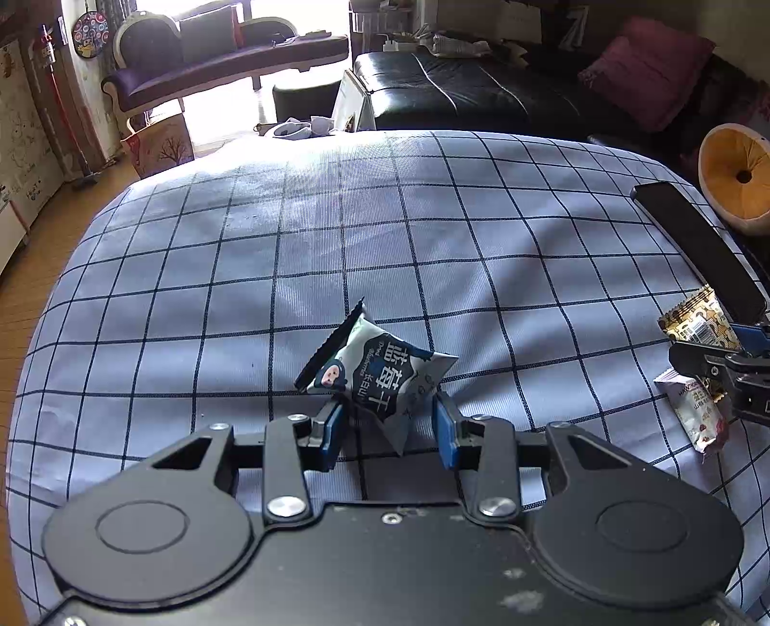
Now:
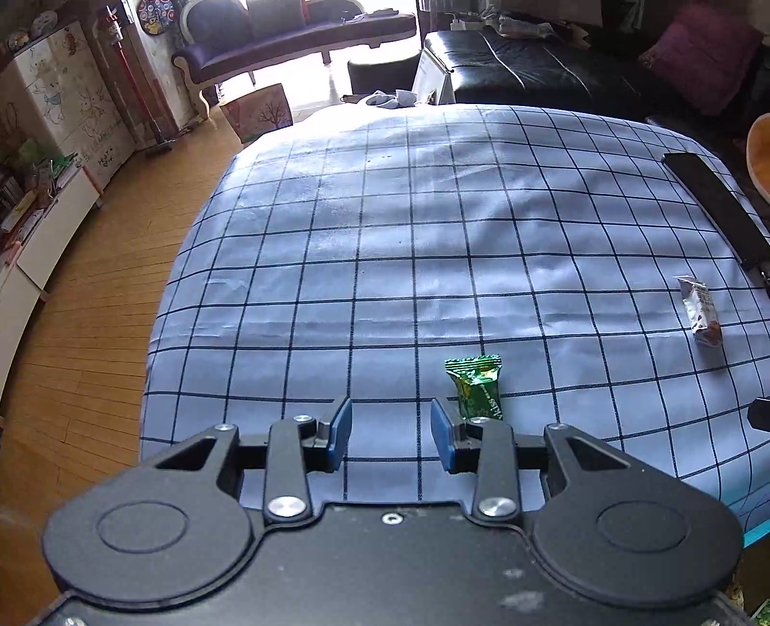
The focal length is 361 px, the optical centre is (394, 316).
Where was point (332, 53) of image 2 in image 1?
[263, 78]
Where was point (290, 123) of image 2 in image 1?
[191, 158]
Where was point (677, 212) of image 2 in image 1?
[657, 266]
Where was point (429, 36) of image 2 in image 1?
[359, 58]
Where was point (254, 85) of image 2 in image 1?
[183, 113]
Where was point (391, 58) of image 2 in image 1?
[317, 82]
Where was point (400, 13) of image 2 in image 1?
[332, 35]
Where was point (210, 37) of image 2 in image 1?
[141, 61]
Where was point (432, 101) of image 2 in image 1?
[350, 128]
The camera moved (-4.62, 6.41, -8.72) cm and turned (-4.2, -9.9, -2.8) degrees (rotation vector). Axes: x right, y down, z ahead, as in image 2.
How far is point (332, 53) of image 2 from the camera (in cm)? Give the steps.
Match in image 1: (263, 78)
Lens distortion: too large to triangulate
Depth: about 224.6 cm
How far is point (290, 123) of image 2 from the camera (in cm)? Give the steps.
Match in image 1: (191, 158)
Lens distortion: too large to triangulate
Depth: about 69.4 cm
